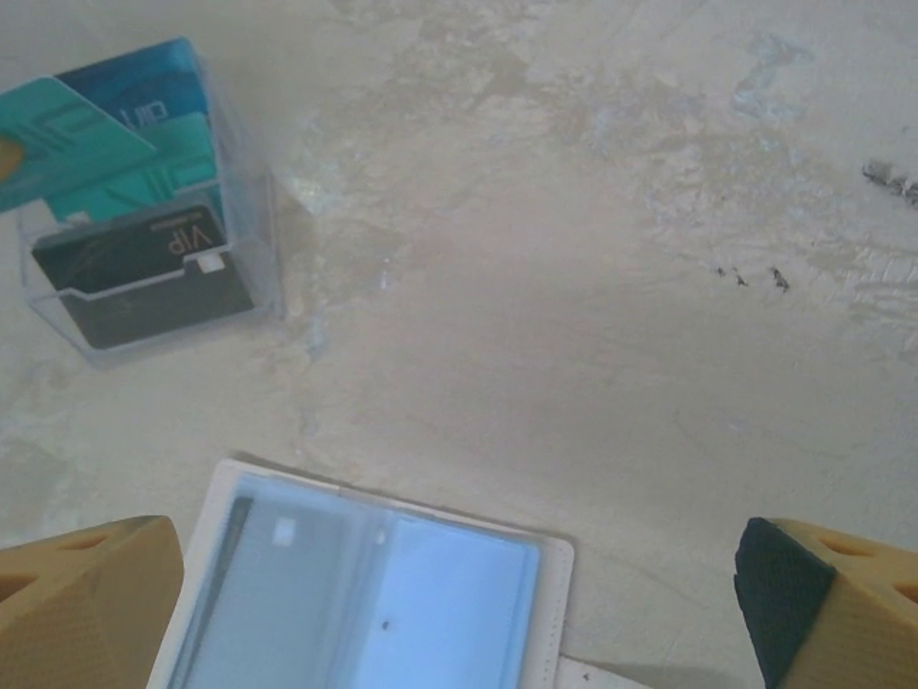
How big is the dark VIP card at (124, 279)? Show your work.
Real size: about 8.4 cm
Opposite edges: (60, 297), (226, 251)
Size in pixels = sqrt((226 - 60)^2 + (297 - 251)^2) = 172 px
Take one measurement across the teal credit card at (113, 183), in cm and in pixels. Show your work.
Real size: about 8.5 cm
Opposite edges: (52, 212), (209, 140)
Size in pixels = sqrt((209 - 52)^2 + (212 - 140)^2) = 173 px
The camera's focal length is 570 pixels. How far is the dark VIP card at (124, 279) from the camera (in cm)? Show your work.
Depth = focal length * real size / size in pixels = 570 * 8.4 / 172 = 27.8 cm
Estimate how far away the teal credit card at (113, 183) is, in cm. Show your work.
Depth = focal length * real size / size in pixels = 570 * 8.5 / 173 = 28.0 cm
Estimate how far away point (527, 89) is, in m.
0.311
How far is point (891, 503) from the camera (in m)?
0.212
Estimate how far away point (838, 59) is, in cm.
28.6
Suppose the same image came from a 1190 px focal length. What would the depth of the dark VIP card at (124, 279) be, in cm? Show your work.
Depth = focal length * real size / size in pixels = 1190 * 8.4 / 172 = 58.1 cm
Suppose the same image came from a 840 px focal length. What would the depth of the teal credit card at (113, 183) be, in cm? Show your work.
Depth = focal length * real size / size in pixels = 840 * 8.5 / 173 = 41.3 cm
